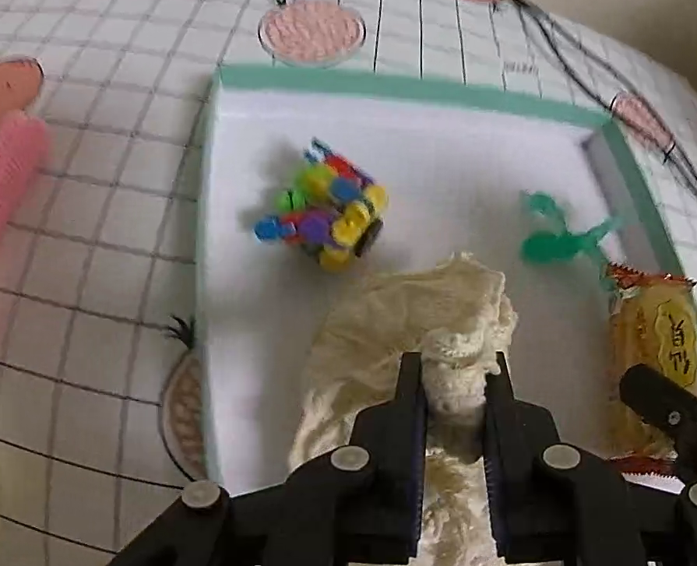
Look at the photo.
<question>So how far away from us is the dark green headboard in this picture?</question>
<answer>no dark green headboard in view</answer>
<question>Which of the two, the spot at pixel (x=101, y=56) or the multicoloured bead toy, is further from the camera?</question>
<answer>the spot at pixel (x=101, y=56)</answer>
